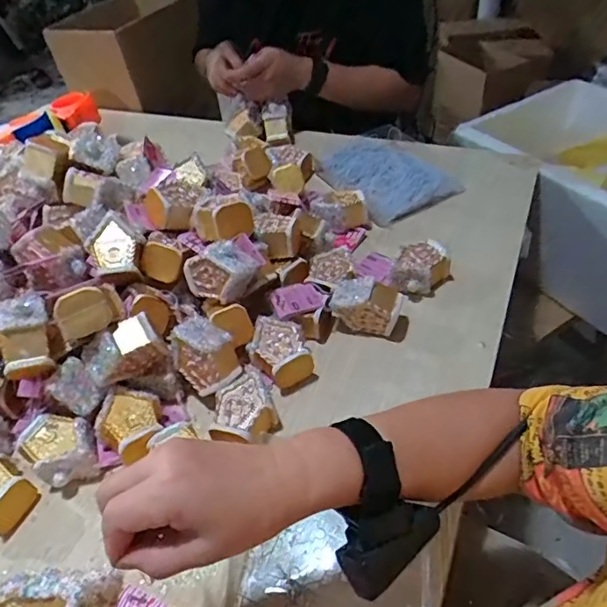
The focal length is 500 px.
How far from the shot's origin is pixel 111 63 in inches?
45.12

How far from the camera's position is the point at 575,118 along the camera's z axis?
48.68 inches

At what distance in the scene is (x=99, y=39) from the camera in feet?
3.612

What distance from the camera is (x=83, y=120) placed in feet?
3.593

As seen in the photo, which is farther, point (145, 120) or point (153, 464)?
point (145, 120)

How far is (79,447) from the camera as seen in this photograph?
0.514 metres

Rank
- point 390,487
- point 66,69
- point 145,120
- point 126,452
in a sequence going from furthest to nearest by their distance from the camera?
point 66,69, point 145,120, point 126,452, point 390,487

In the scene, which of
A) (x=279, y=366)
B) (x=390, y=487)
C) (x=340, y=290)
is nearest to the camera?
(x=390, y=487)

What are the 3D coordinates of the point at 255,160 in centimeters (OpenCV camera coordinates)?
(-8.3, -24.8, 86.2)

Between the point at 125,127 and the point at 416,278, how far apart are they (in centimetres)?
78.8

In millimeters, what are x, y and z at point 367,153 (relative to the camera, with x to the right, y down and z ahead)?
(116, -275, 912)

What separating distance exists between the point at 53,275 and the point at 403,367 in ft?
1.440

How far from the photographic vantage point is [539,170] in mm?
855

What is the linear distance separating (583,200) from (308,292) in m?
0.496

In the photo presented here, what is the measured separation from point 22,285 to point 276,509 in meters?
0.508

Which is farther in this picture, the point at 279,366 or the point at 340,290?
the point at 340,290

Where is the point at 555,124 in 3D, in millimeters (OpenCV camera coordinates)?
(619, -441, 1226)

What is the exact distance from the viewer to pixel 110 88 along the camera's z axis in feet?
3.966

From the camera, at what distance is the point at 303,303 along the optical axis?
2.052ft

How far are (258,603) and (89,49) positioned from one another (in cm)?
117.3

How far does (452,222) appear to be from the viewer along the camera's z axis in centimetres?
82.9

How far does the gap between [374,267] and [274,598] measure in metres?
0.435
